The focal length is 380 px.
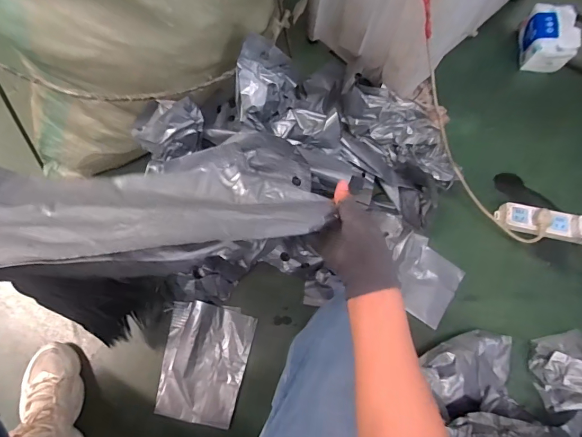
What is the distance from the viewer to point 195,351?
758 mm

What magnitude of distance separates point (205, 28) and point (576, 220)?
0.842 m

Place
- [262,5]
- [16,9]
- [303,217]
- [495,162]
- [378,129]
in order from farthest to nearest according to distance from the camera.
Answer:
1. [495,162]
2. [378,129]
3. [262,5]
4. [16,9]
5. [303,217]

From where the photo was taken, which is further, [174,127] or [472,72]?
[472,72]

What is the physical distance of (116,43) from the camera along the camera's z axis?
2.019 feet

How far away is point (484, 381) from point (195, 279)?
0.590 meters

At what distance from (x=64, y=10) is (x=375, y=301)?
63.1 centimetres

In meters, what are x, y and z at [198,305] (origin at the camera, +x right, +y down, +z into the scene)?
(-0.188, 0.176, 0.770)

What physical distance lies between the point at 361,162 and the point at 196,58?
380 mm

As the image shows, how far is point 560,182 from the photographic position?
98.7cm

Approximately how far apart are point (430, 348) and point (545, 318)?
0.830ft

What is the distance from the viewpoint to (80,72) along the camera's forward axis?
64.3cm

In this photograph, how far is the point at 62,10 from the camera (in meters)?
0.577

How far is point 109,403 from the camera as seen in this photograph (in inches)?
29.07

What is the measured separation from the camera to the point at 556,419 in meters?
0.746

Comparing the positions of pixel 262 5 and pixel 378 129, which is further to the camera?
pixel 378 129

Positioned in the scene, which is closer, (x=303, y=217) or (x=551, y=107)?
(x=303, y=217)

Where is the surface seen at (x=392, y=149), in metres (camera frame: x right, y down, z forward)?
(0.226, -0.156, 0.873)

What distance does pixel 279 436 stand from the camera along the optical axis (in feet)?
1.633

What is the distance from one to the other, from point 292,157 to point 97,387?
58.7cm

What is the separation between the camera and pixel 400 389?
1.238 ft

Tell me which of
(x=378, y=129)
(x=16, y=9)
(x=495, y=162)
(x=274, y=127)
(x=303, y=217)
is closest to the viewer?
(x=303, y=217)

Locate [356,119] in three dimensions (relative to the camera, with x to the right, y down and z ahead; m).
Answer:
(0.145, -0.224, 0.867)
